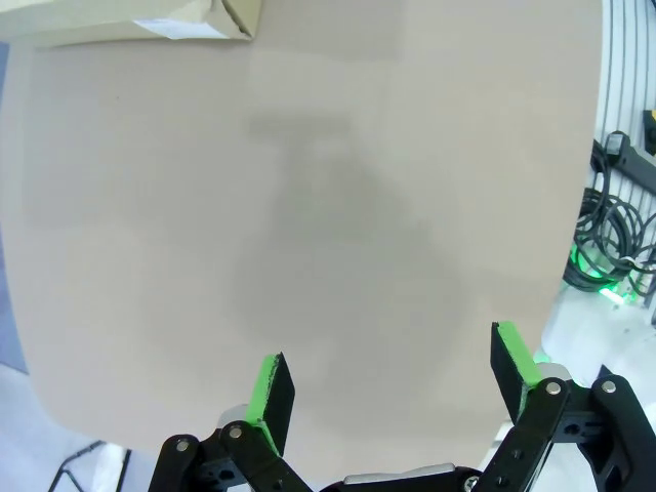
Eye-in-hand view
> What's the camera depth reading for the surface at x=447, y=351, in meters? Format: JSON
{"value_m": 0.338}
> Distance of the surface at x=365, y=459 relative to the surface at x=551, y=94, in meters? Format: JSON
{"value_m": 0.420}
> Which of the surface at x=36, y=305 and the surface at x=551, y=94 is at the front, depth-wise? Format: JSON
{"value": "surface at x=551, y=94"}
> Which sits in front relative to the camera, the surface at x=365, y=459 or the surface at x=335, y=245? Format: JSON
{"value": "surface at x=335, y=245"}
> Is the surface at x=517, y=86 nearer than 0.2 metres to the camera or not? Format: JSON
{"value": false}
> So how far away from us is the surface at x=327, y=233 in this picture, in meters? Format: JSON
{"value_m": 0.299}
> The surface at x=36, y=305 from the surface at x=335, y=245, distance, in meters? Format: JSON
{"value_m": 0.337}
